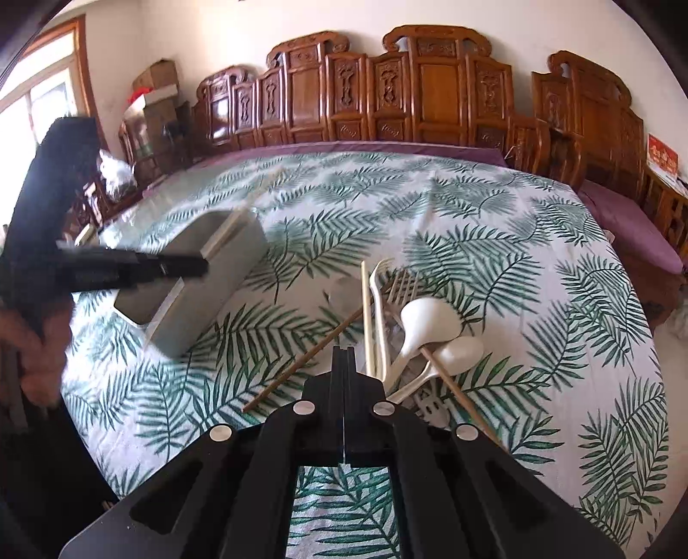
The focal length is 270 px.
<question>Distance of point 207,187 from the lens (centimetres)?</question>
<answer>62.9 cm</answer>
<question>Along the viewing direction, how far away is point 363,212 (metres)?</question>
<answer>0.388 m</answer>
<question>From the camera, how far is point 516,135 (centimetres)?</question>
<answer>73.1 cm</answer>
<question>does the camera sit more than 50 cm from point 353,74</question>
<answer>Yes</answer>
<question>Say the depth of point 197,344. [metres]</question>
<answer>0.244 m</answer>
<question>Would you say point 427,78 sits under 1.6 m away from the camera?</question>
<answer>Yes</answer>
